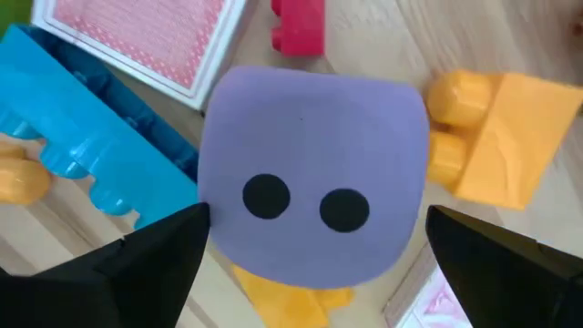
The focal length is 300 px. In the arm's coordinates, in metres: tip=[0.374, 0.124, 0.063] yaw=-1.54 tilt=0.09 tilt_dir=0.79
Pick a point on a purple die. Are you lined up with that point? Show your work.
Purple die: pixel (314, 195)
Going straight down, the gripper lands at: (320, 216)
Error right in the image ≈ -0.003 m
Error up in the image ≈ 0.009 m
Image right, in the arm's axes = (cos(yaw), sin(yaw)) = (cos(-1.54), sin(-1.54)) = (0.031, -1.000)
Image up, in the arm's axes = (-sin(yaw), cos(yaw)) = (1.000, 0.031)
Move = error right × image right + error up × image up = -0.003 × (0.031, -1.000) + 0.009 × (1.000, 0.031) = (0.009, 0.003) m
Goal = tip + move = (0.374, 0.124) + (0.009, 0.003) = (0.383, 0.127) m
Distance to move = √(0.009² + 0.003²) = 0.009 m
Lined up (within 0.02 m)? 0.009 < 0.02, so yes
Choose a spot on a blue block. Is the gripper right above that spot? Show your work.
Blue block: pixel (86, 147)
Going straight down, the gripper lands at: (320, 216)
Error right in the image ≈ -0.121 m
Error up in the image ≈ 0.015 m
Image right, in the arm's axes = (cos(yaw), sin(yaw)) = (cos(-1.54), sin(-1.54)) = (0.031, -1.000)
Image up, in the arm's axes = (-sin(yaw), cos(yaw)) = (1.000, 0.031)
Move = error right × image right + error up × image up = -0.121 × (0.031, -1.000) + 0.015 × (1.000, 0.031) = (0.011, 0.121) m
Goal = tip + move = (0.374, 0.124) + (0.011, 0.121) = (0.385, 0.245) m
Distance to move = √(0.011² + 0.121²) = 0.121 m
Lined up (within 0.02 m)? 0.121 ≥ 0.02, so no
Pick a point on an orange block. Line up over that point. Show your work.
Orange block: pixel (501, 150)
Going straight down, the gripper lands at: (320, 216)
Error right in the image ≈ 0.088 m
Error up in the image ≈ 0.015 m
Image right, in the arm's axes = (cos(yaw), sin(yaw)) = (cos(-1.54), sin(-1.54)) = (0.031, -1.000)
Image up, in the arm's axes = (-sin(yaw), cos(yaw)) = (1.000, 0.031)
Move = error right × image right + error up × image up = 0.088 × (0.031, -1.000) + 0.015 × (1.000, 0.031) = (0.018, -0.088) m
Goal = tip + move = (0.374, 0.124) + (0.018, -0.088) = (0.392, 0.036) m
Distance to move = √(0.018² + (-0.088)²) = 0.090 m
Lined up before moving (within 0.02 m)? 0.090 ≥ 0.02, so no
